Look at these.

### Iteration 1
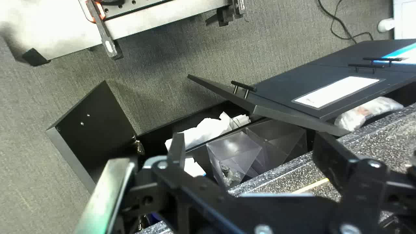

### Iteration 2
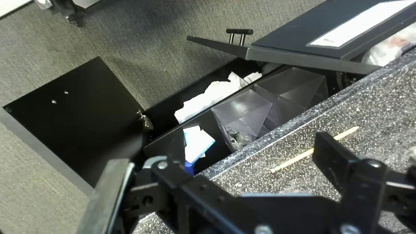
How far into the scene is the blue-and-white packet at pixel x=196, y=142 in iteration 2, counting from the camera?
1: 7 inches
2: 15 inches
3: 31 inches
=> 3
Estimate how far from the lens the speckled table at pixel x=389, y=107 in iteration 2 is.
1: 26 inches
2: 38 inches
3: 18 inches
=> 3

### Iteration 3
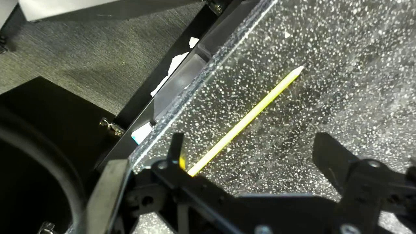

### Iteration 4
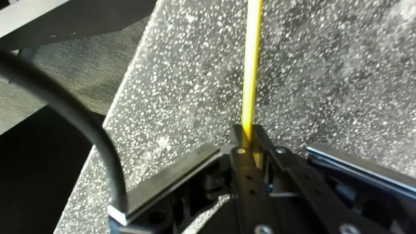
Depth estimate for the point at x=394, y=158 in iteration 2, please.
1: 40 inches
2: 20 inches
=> 2
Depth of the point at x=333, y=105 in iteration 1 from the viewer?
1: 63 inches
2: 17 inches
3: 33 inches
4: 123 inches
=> 3
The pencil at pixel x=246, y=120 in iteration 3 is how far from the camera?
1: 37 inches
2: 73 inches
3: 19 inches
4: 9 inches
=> 4
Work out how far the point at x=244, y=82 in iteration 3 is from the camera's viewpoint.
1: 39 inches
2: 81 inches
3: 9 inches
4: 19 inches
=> 3
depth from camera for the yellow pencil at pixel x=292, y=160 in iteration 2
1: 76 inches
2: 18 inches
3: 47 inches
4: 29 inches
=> 2
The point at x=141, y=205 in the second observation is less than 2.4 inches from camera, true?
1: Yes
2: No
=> 2
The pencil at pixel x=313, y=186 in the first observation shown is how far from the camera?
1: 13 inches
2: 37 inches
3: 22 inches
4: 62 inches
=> 3
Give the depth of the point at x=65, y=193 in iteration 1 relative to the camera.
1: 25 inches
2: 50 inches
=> 2
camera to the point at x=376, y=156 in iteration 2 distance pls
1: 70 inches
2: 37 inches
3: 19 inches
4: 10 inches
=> 3
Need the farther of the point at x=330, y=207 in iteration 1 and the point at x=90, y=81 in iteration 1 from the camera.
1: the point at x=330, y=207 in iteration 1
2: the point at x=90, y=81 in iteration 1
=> 2
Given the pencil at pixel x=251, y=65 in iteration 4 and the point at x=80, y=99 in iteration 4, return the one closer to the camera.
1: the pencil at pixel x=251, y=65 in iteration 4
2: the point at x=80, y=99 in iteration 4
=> 1
